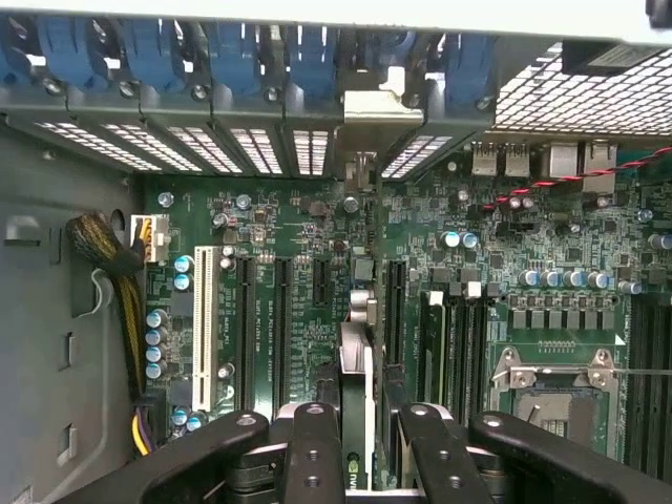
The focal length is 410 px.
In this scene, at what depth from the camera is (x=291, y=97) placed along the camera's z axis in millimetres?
117

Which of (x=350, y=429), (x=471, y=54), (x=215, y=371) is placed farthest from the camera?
(x=215, y=371)

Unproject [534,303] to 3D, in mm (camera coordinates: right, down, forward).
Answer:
(114, 27, 234)

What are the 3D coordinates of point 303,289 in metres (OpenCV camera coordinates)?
(-0.017, 0.018, 0.228)

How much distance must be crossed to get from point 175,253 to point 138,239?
0.127 feet

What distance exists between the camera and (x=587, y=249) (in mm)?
235

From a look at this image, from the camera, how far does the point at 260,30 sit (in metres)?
0.109

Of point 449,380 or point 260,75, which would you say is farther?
point 449,380

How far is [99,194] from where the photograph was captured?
18.6 centimetres

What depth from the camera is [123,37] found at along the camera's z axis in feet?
0.355

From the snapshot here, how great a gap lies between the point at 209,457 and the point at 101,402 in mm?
138

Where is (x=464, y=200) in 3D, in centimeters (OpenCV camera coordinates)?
(6.9, -3.0, 21.9)

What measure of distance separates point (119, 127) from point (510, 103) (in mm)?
141

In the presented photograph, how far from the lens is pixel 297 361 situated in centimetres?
22.8

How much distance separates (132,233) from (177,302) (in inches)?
1.71

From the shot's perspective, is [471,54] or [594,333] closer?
[471,54]

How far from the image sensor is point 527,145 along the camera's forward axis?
0.699 feet

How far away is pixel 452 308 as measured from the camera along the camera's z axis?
0.227 metres

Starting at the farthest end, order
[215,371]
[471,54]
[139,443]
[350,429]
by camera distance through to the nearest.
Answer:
1. [215,371]
2. [139,443]
3. [350,429]
4. [471,54]

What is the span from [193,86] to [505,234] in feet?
0.594

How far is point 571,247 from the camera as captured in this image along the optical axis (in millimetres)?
235

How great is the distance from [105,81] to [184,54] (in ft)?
0.074

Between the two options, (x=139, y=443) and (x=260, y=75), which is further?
(x=139, y=443)
